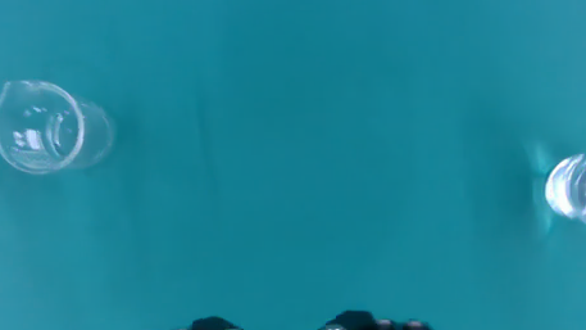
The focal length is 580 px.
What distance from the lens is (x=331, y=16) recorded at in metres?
0.449

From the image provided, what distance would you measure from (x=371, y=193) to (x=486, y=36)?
146 mm

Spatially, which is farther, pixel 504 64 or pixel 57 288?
pixel 57 288

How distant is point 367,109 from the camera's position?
0.448 m

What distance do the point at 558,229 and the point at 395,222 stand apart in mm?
122

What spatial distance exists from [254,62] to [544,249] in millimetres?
264

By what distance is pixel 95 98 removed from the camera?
18.26 inches

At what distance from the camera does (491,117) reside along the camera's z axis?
44.2 centimetres

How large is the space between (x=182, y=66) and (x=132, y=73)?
0.041 m

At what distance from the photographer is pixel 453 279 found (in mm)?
446

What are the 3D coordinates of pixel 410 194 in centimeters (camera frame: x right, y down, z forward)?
(9.1, 2.3, 44.7)

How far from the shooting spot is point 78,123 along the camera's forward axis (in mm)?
463

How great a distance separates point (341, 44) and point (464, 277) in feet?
0.666

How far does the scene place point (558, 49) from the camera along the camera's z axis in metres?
0.438

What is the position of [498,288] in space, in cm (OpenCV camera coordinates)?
(15.7, 9.4, 44.4)

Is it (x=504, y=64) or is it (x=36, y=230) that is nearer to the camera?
(x=504, y=64)

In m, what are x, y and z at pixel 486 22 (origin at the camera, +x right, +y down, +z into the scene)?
(0.146, -0.107, 0.441)

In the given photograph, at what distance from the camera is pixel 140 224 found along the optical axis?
46.3cm

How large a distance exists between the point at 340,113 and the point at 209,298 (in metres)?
0.179

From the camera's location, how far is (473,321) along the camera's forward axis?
0.446 metres
